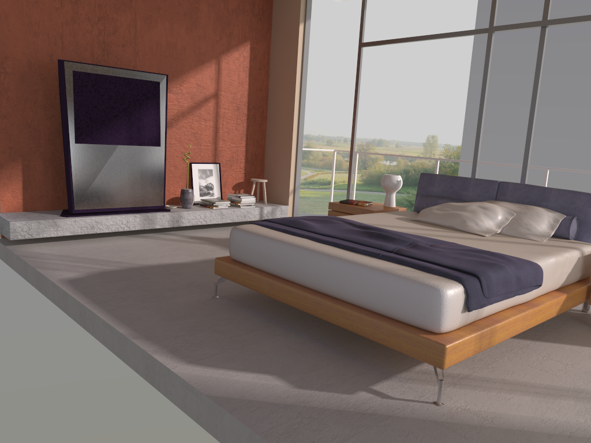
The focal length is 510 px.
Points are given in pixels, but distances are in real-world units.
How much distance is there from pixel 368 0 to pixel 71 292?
22414mm

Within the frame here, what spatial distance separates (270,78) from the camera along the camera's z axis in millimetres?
7355

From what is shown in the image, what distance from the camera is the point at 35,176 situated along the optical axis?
18.0 ft

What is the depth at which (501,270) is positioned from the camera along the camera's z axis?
2818 mm

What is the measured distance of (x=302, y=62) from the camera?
6969mm

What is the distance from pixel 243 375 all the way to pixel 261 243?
41.5 inches

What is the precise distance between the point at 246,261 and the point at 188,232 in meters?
2.84

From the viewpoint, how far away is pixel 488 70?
507 centimetres

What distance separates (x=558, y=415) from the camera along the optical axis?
2459mm

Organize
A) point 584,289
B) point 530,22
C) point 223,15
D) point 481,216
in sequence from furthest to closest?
1. point 223,15
2. point 530,22
3. point 481,216
4. point 584,289

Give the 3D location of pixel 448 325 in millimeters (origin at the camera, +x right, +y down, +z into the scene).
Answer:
(762, 515, 2544)

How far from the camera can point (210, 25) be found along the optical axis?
260 inches

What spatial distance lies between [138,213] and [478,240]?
147 inches

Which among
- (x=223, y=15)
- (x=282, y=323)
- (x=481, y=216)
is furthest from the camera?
(x=223, y=15)

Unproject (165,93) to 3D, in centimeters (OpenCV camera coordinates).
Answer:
(-150, -148, 590)

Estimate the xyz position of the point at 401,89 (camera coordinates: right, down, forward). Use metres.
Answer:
(4.90, -6.13, 23.70)

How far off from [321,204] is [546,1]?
65.0ft

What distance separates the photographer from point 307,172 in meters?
24.1

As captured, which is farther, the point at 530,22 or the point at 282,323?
the point at 530,22

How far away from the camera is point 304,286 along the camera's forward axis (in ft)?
10.6

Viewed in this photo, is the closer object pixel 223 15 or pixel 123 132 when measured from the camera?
pixel 123 132

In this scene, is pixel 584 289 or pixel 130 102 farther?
pixel 130 102

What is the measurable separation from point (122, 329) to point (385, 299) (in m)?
1.63
